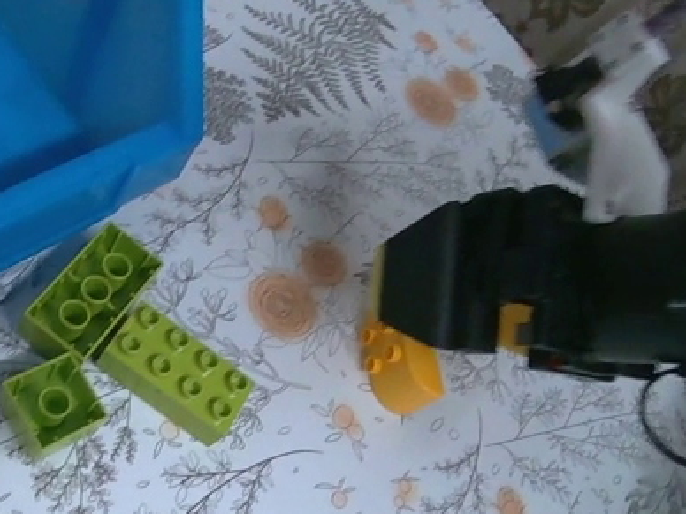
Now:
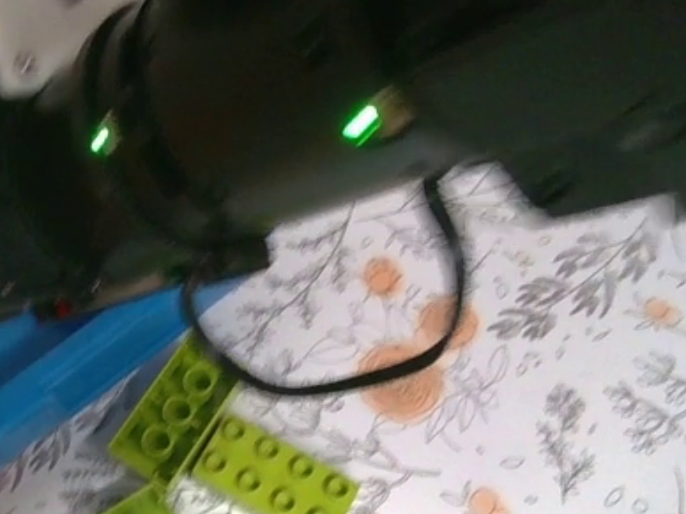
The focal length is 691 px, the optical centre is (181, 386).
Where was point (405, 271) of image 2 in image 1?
[292, 213]
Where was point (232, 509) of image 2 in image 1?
[132, 395]
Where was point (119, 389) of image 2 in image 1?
[27, 266]
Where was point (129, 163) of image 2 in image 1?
moved
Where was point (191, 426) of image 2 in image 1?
[107, 307]
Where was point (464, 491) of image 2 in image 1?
[329, 406]
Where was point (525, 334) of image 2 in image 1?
hidden
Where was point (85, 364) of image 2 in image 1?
[26, 217]
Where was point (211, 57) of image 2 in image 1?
moved
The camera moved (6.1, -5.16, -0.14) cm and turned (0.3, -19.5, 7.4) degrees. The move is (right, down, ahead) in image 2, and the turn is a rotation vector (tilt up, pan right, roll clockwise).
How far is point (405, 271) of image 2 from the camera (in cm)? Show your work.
Same point in image 1: (292, 213)
Lens distortion: small
Corrected for the turn = (292, 213) rotated by (-0.3, 19.5, -7.4) degrees = (530, 166)
Parallax in x = 530 - 405 = 125 px
Pixels from centre = 530 - 181 = 349 px
Depth = (focal length * move right - pixels from centre * move ahead) / parallax = (691 * 6.1 - 349 * (-0.14)) / 125 = (4215.1 - (-48.86)) / 125 = 4263.96 / 125 = 34.1 cm
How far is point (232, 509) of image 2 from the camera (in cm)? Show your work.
Same point in image 1: (132, 395)
Lens distortion: small
Corrected for the turn = (132, 395) rotated by (-0.3, 19.5, -7.4) degrees = (373, 390)
Parallax in x = 373 - 232 = 141 px
Pixels from centre = 373 - 181 = 192 px
Depth = (focal length * move right - pixels from centre * move ahead) / parallax = (691 * 6.1 - 192 * (-0.14)) / 141 = (4215.1 - (-26.88)) / 141 = 4241.98 / 141 = 30.1 cm
